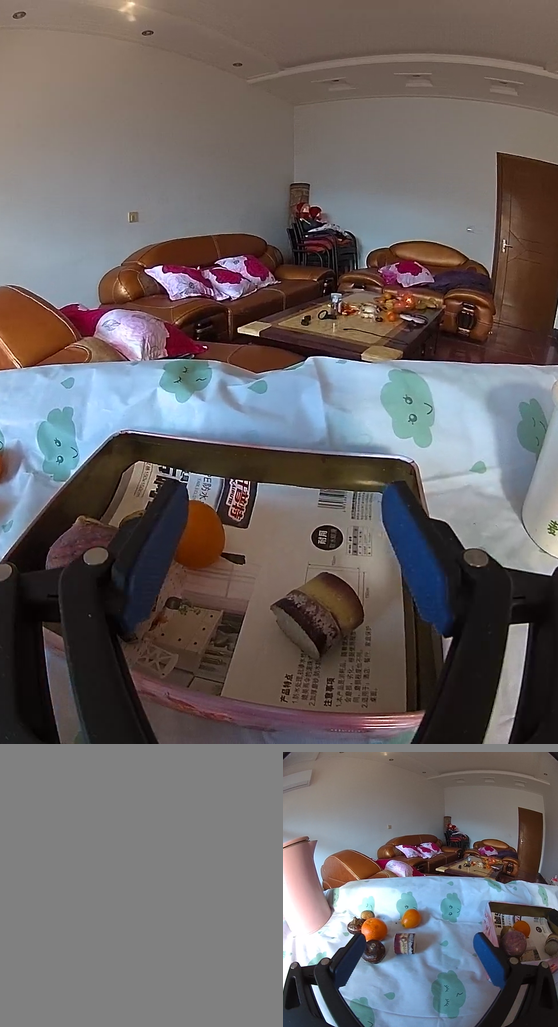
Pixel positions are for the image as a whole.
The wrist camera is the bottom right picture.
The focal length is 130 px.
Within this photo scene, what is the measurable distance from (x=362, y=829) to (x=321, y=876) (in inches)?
44.42

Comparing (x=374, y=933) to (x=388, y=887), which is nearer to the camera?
(x=374, y=933)

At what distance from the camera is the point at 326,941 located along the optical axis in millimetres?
190

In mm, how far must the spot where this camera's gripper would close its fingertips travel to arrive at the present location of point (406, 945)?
59

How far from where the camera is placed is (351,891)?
0.292 metres

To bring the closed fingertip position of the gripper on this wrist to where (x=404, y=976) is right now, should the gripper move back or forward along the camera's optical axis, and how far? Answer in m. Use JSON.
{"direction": "forward", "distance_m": 0.019}

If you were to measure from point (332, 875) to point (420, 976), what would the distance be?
1.481m

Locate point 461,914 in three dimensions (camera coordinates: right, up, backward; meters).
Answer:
(0.087, -0.052, -0.261)

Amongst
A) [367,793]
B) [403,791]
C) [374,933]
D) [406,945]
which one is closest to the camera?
[406,945]

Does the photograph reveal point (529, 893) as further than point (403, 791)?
No

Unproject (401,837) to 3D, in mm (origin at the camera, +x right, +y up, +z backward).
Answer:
(-418, 1160, -2679)

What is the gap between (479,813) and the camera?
339.7 centimetres

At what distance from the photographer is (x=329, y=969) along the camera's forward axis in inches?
1.99

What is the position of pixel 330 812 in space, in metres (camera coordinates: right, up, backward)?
(-1.475, 1.313, -1.476)

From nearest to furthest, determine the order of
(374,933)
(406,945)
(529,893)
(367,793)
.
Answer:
(406,945) < (374,933) < (529,893) < (367,793)

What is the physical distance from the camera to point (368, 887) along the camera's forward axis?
0.295 metres

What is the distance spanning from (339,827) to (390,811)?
3.949ft

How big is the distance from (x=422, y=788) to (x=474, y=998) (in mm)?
4213

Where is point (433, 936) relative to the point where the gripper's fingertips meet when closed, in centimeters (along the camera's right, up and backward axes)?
(2.6, -4.0, -9.1)

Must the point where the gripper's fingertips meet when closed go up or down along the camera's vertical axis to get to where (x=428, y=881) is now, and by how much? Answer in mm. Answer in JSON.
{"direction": "up", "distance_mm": 61}

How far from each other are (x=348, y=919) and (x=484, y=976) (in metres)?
0.286

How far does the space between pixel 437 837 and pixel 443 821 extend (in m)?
0.695

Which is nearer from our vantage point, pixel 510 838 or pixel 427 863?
pixel 427 863

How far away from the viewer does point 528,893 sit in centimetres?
24.6

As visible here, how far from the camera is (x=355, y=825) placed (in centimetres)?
194.8

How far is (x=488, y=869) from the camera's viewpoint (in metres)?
1.648

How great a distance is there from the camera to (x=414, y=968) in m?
0.160
